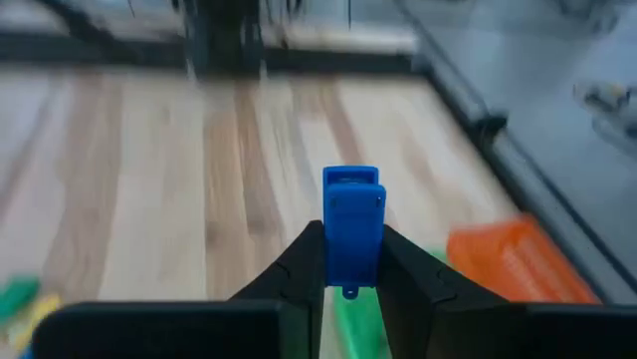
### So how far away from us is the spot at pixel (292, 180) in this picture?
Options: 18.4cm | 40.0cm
40.0cm

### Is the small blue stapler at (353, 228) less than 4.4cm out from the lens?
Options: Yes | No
No

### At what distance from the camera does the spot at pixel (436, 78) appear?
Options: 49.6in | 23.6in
23.6in

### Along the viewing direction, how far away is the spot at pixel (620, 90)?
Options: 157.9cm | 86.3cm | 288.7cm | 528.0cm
288.7cm

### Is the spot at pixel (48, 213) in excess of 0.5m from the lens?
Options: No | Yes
No

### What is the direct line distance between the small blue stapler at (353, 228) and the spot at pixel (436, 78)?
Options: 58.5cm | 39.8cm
58.5cm

